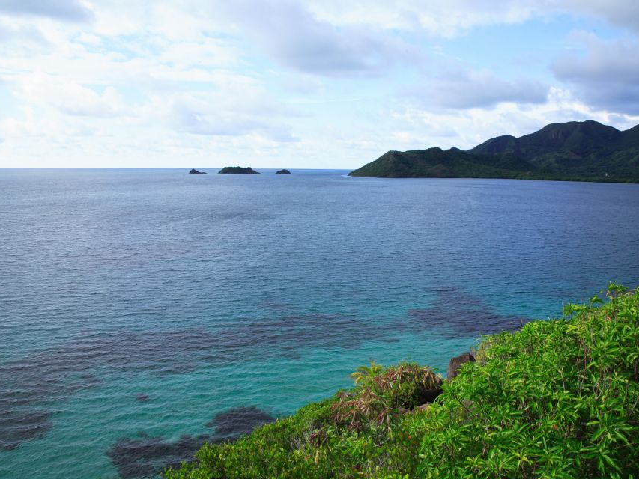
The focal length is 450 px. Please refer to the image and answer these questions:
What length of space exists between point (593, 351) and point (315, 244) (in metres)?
66.6

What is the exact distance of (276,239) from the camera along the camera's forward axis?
79.9 metres

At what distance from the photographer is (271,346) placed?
116 ft

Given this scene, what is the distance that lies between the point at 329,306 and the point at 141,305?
18283 millimetres

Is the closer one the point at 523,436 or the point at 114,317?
the point at 523,436

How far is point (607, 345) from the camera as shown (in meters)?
9.62

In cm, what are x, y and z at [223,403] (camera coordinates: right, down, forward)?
(-590, 1015, 2758)

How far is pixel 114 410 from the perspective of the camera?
87.1 ft

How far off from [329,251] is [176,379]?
4190 cm

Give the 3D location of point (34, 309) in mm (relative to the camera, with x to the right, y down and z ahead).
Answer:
(-26488, 6525, 41916)

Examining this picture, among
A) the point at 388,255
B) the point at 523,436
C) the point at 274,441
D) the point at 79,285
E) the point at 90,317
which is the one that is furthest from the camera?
the point at 388,255

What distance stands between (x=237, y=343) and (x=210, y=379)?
5.75 metres

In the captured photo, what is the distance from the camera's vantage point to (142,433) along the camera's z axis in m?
24.5

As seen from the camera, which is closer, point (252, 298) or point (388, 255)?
point (252, 298)

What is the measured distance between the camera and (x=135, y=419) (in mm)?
25821

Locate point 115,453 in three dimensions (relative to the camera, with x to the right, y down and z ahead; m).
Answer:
(-10.34, 10.91, 22.83)

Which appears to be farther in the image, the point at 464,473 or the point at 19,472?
the point at 19,472

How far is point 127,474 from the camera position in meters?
21.3

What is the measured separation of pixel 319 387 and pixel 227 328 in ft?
41.0

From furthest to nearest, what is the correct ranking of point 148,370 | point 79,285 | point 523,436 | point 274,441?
1. point 79,285
2. point 148,370
3. point 274,441
4. point 523,436

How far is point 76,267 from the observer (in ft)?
189

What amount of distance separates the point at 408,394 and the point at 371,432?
19.0ft

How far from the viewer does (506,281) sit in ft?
177
